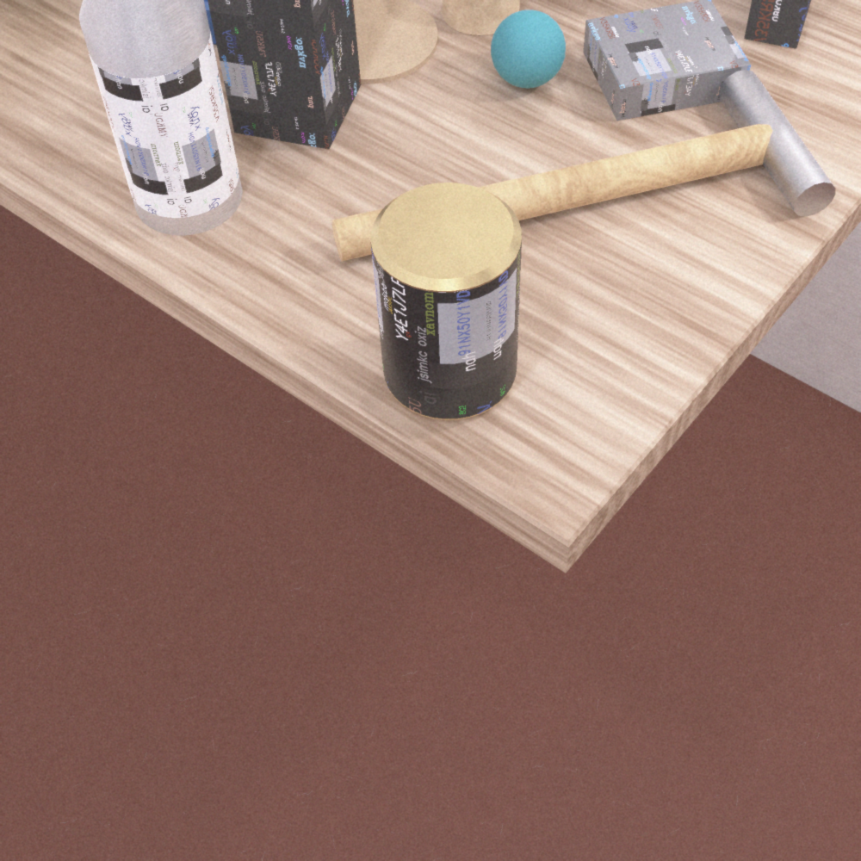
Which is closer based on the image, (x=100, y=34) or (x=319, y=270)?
(x=100, y=34)

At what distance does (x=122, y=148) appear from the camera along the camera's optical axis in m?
0.731

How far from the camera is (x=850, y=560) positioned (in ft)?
5.319

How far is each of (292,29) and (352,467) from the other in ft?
3.369

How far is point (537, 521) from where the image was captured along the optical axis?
64.4cm

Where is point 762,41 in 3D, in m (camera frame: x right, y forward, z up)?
(0.227, 0.865, 0.266)

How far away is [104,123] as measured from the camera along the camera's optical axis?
837 millimetres

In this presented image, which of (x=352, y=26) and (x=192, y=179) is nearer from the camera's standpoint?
(x=192, y=179)

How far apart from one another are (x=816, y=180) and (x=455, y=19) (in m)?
0.283

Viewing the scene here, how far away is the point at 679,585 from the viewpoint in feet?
5.274

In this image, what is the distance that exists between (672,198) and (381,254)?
25.0 cm

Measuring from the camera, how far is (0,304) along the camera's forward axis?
1931 mm

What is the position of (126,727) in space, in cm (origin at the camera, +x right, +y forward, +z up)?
(-36.6, 151.7, -35.7)

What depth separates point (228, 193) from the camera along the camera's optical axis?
76.8 centimetres

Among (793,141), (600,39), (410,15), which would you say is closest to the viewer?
(793,141)

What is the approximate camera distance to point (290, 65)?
2.517ft

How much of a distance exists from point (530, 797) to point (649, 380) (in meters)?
0.879
